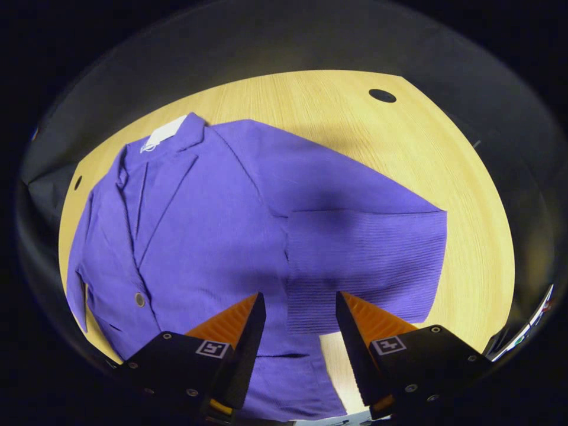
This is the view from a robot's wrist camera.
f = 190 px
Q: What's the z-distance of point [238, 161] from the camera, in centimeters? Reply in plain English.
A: Point [238, 161] lies at roughly 22.2 cm from the camera.
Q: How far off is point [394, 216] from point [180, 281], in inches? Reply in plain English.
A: Between point [180, 281] and point [394, 216], the distance is 9.8 in.
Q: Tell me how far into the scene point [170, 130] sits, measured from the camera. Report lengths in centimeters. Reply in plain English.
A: The camera is separated from point [170, 130] by 25.7 cm.
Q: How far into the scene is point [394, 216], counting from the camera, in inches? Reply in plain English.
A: The camera is separated from point [394, 216] by 7.1 in.
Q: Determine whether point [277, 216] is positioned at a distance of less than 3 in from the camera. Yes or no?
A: no
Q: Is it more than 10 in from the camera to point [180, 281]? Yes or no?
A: no
